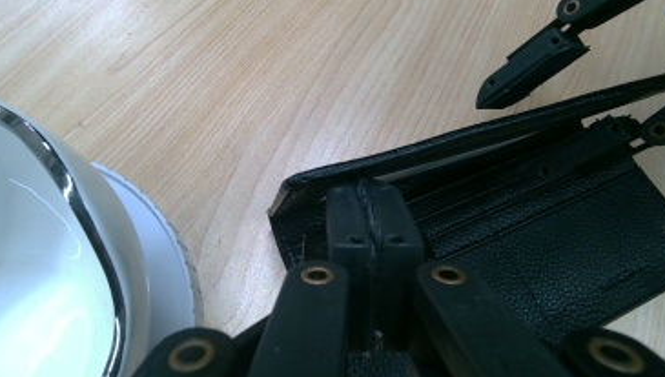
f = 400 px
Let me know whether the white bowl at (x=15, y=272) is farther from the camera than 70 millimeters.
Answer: yes
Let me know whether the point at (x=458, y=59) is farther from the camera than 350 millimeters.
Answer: no
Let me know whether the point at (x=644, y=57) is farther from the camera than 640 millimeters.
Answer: no
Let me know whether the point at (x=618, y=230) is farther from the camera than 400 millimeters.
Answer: no
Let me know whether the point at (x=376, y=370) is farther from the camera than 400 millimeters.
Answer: no
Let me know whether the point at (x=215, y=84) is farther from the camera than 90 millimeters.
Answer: yes
